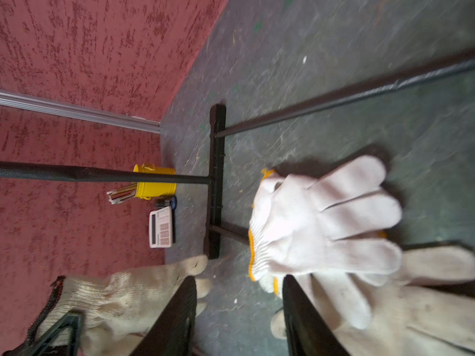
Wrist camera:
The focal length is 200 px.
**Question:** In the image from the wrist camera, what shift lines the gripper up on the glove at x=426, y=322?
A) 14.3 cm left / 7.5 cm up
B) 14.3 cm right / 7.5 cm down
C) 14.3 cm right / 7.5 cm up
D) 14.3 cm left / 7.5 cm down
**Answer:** B) 14.3 cm right / 7.5 cm down

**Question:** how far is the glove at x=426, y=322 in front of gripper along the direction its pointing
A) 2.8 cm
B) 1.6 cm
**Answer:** A) 2.8 cm

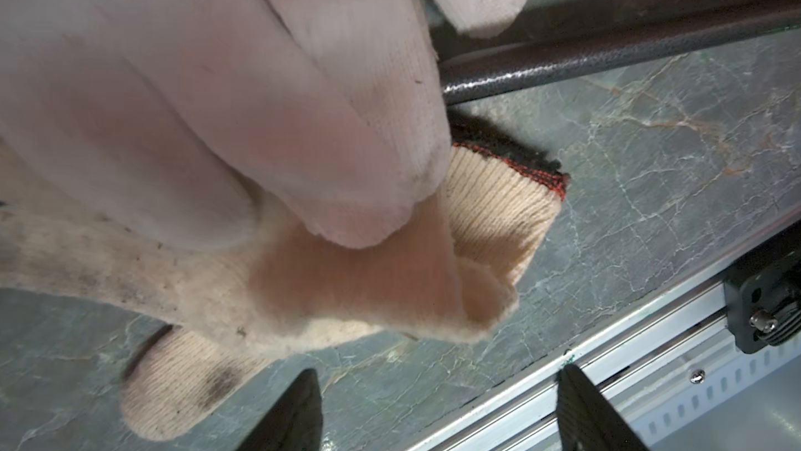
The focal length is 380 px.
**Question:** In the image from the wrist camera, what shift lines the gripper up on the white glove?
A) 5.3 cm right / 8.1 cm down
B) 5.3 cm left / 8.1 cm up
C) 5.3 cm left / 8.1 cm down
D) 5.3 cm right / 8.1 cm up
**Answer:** B) 5.3 cm left / 8.1 cm up

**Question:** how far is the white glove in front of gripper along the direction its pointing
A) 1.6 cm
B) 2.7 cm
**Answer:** A) 1.6 cm

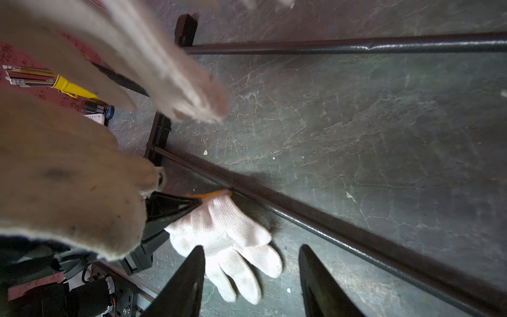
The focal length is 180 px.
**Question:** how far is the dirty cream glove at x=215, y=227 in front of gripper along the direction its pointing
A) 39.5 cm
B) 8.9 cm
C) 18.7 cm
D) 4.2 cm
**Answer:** B) 8.9 cm

